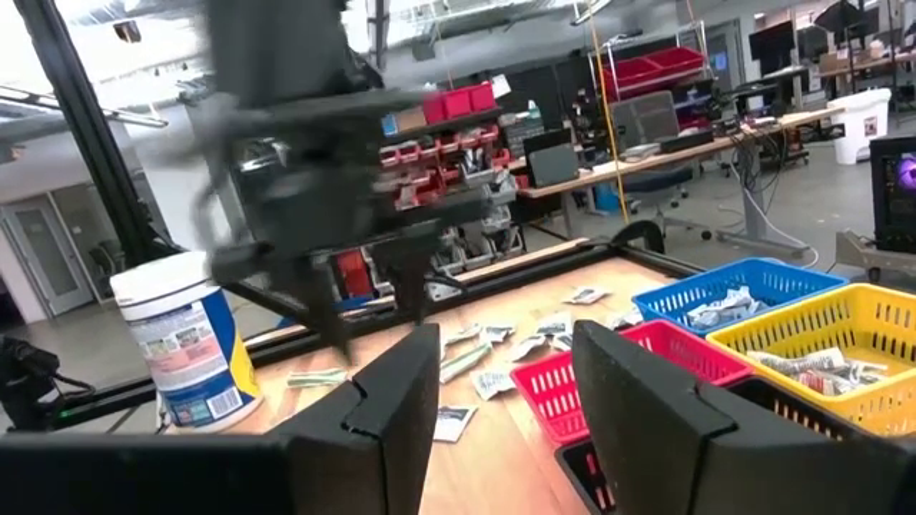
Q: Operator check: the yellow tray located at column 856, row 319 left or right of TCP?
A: Right!
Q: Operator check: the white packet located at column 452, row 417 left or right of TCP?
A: Left!
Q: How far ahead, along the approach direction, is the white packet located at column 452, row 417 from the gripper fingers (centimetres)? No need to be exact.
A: 28 centimetres from the fingertips.
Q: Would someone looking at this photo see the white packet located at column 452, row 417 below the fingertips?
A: Yes.
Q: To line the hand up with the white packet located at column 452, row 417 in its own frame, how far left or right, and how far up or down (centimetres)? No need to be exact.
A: You'd move 2 centimetres to the left and 25 centimetres down.
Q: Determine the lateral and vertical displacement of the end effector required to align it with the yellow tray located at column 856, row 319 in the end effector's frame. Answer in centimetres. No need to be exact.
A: In the tool frame, pointing the fingers straight at the yellow tray located at column 856, row 319 calls for a shift of 33 centimetres to the right and 13 centimetres down.
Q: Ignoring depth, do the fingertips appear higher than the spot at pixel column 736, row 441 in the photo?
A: Yes.
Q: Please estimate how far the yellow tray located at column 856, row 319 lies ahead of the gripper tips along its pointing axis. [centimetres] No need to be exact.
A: About 25 centimetres.
